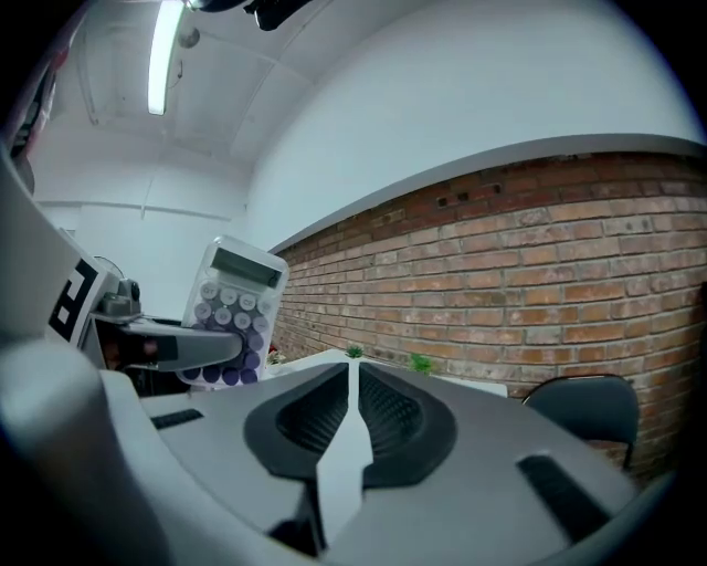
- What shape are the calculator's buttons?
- The calculator's buttons are round.
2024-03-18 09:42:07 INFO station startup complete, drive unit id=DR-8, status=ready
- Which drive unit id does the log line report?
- DR-8
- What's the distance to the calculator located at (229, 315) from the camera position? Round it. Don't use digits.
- five inches
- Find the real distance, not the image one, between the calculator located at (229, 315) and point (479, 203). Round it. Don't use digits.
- twenty-six inches
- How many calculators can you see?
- Just one.
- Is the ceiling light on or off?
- It's on.
